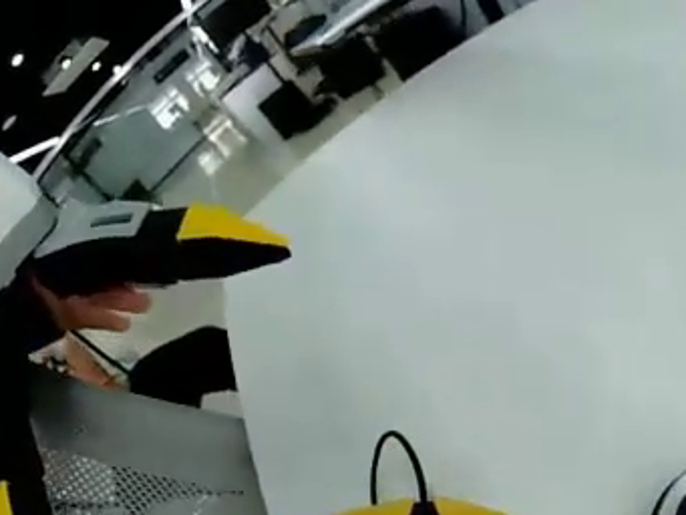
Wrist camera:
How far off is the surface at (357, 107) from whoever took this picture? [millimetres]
3147 mm
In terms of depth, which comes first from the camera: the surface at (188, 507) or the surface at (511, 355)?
the surface at (511, 355)
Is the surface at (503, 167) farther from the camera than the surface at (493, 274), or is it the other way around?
the surface at (503, 167)
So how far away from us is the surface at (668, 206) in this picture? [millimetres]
149 mm
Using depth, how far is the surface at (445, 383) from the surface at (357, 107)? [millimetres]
3215 mm
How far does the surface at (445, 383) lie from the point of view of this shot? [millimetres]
167 mm
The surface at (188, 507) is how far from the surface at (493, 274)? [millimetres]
200 mm
